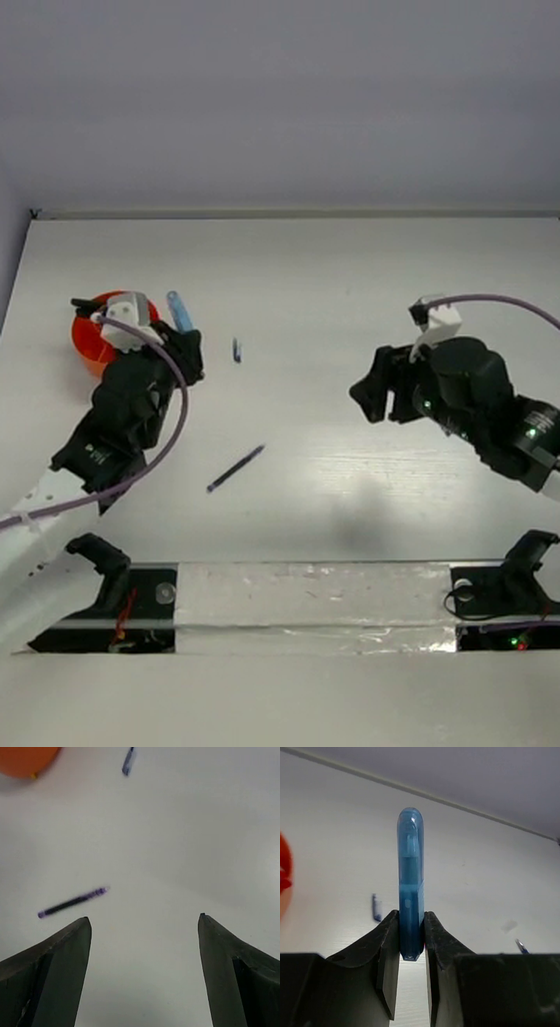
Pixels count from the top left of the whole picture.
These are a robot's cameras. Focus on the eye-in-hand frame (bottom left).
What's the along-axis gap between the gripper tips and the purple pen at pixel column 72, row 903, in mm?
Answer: 162 mm forward.
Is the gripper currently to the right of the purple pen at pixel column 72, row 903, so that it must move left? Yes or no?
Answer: yes
